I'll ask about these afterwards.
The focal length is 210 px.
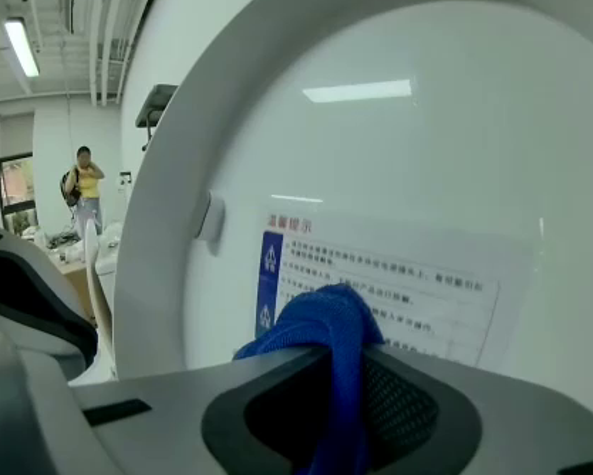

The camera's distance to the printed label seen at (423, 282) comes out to 8.0 centimeters.
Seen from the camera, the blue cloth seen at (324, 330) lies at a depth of 9.8 centimeters.
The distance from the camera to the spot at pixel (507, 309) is 5.5 centimeters.
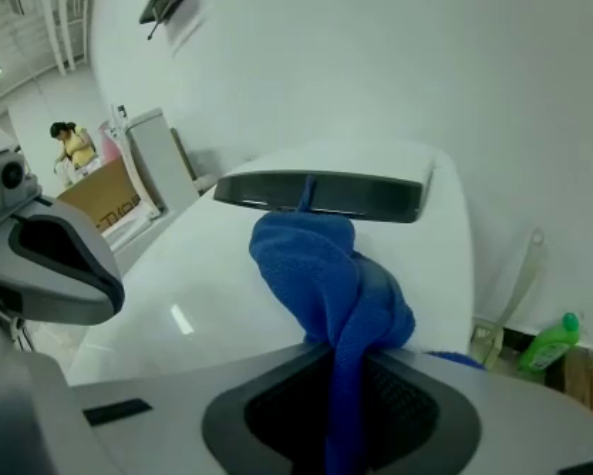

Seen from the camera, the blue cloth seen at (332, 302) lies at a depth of 10.3 centimeters.
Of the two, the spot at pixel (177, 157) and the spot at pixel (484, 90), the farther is the spot at pixel (177, 157).
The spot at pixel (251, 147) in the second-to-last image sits 15.8 centimeters from the camera.
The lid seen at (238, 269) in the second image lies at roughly 20.5 centimeters from the camera.
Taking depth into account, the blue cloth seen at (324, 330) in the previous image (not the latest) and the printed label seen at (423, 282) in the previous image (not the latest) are 5.1 centimeters apart.
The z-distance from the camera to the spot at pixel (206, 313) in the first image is 19.4 centimeters.
